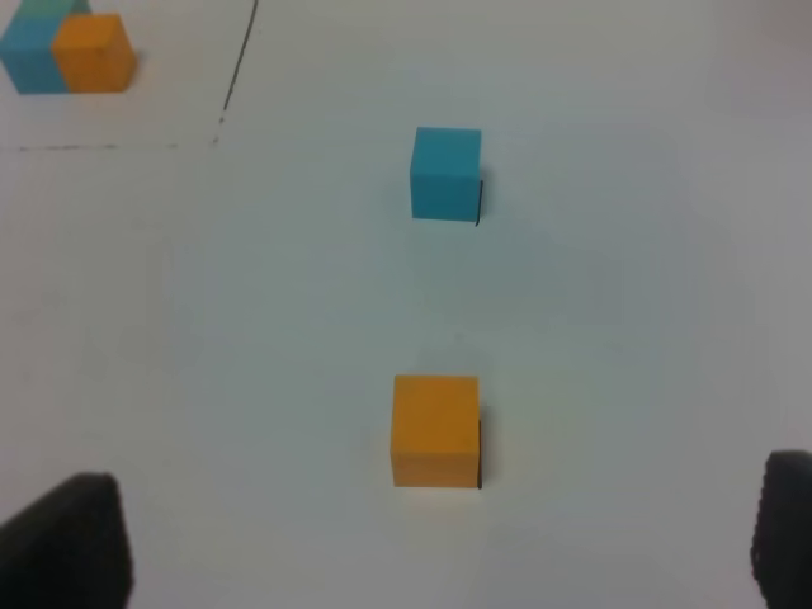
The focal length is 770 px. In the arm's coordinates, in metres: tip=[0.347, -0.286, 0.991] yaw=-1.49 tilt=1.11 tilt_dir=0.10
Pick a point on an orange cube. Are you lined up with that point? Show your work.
Orange cube: at (437, 429)
Where the gripper would land if it went straight down: below the image
Error right in the image: about 0.010 m
Error up in the image: about 0.136 m
Image right, in the arm's axes = (cos(yaw), sin(yaw)) = (cos(-1.49), sin(-1.49)) = (0.081, -0.997)
Image up, in the arm's axes = (-sin(yaw), cos(yaw)) = (0.997, 0.081)
Move = error right * image right + error up * image up = 0.010 * (0.081, -0.997) + 0.136 * (0.997, 0.081) = (0.136, 0.001) m
Target = tip + move = (0.347, -0.286) + (0.136, 0.001) = (0.483, -0.285) m
Length of the move = sqrt(0.136^2 + 0.001^2) = 0.136 m
Lined up (within 0.02 m)? 0.136 >= 0.02, so no
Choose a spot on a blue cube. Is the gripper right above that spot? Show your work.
Blue cube: at (444, 171)
Where the gripper would land if it went straight down: below the image
Error right in the image: about 0.022 m
Error up in the image: about 0.308 m
Image right, in the arm's axes = (cos(yaw), sin(yaw)) = (cos(-1.49), sin(-1.49)) = (0.081, -0.997)
Image up, in the arm's axes = (-sin(yaw), cos(yaw)) = (0.997, 0.081)
Move = error right * image right + error up * image up = 0.022 * (0.081, -0.997) + 0.308 * (0.997, 0.081) = (0.309, 0.003) m
Target = tip + move = (0.347, -0.286) + (0.309, 0.003) = (0.656, -0.283) m
Length of the move = sqrt(0.309^2 + 0.003^2) = 0.309 m
Lined up (within 0.02 m)? 0.309 >= 0.02, so no
